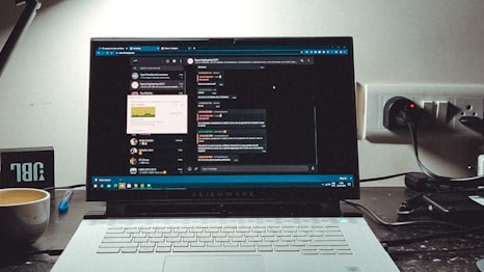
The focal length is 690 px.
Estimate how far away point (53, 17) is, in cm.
111.2
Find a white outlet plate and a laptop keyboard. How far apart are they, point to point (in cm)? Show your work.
White outlet plate: at (429, 103), depth ≈ 111.5 cm
Laptop keyboard: at (229, 236), depth ≈ 82.8 cm
Difference in the image plane ≈ 36.2 cm
Depth difference = 111.5 - 82.8 = 28.7 cm
Total distance = √(difference in the image plane² + depth difference²) = √(36.2² + 28.7²) = 46.2 cm
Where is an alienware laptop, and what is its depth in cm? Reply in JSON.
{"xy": [222, 170], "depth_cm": 93.6}
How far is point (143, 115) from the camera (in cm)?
94.2
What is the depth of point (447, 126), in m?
1.120
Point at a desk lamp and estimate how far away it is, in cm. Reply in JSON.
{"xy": [21, 28], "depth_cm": 100.2}
